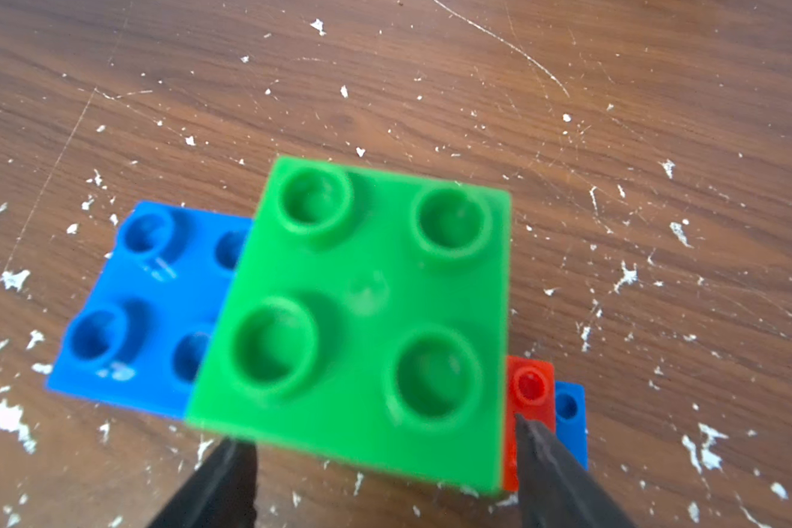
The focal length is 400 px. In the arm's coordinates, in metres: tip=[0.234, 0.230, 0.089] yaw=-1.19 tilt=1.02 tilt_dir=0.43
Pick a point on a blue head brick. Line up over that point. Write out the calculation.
Blue head brick: at (146, 305)
Going straight down, the gripper lands at: (388, 464)
Error right in the picture ≈ -0.035 m
Error up in the picture ≈ 0.016 m
Picture right, in the arm's axes = (cos(yaw), sin(yaw)) = (cos(-1.19), sin(-1.19)) = (0.372, -0.928)
Picture up, in the arm's axes = (-sin(yaw), cos(yaw)) = (0.928, 0.372)
Move = error right * picture right + error up * picture up = -0.035 * (0.372, -0.928) + 0.016 * (0.928, 0.372) = (0.002, 0.038) m
New position = tip + move = (0.234, 0.230) + (0.002, 0.038) = (0.236, 0.268) m
Length of the move = sqrt(0.002^2 + 0.038^2) = 0.038 m
Lined up before moving (within 0.02 m)? 0.038 >= 0.02, so no
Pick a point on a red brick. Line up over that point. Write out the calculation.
Red brick: at (529, 392)
Going straight down, the gripper lands at: (388, 464)
Error right in the picture ≈ 0.041 m
Error up in the picture ≈ 0.014 m
Picture right, in the arm's axes = (cos(yaw), sin(yaw)) = (cos(-1.19), sin(-1.19)) = (0.372, -0.928)
Picture up, in the arm's axes = (-sin(yaw), cos(yaw)) = (0.928, 0.372)
Move = error right * picture right + error up * picture up = 0.041 * (0.372, -0.928) + 0.014 * (0.928, 0.372) = (0.028, -0.033) m
New position = tip + move = (0.234, 0.230) + (0.028, -0.033) = (0.262, 0.197) m
Length of the move = sqrt(0.028^2 + (-0.033)^2) = 0.043 m
Lined up before moving (within 0.02 m)? 0.043 >= 0.02, so no
